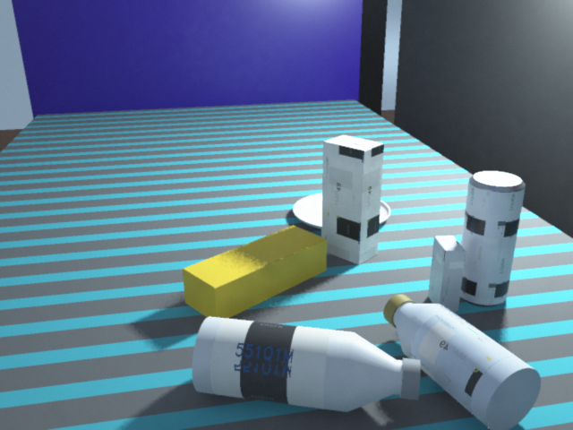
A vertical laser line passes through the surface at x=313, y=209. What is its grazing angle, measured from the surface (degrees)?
88°
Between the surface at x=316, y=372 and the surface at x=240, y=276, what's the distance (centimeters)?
17.1 centimetres
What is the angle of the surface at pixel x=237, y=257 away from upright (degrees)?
90°
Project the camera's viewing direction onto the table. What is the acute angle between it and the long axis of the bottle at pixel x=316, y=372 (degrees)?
78°
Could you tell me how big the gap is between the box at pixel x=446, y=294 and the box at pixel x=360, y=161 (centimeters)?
9.8 centimetres
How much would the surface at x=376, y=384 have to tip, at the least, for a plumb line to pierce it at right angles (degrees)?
76°
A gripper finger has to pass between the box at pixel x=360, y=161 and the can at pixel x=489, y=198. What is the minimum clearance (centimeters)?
11.3 centimetres
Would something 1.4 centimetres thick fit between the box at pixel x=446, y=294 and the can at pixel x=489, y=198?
no
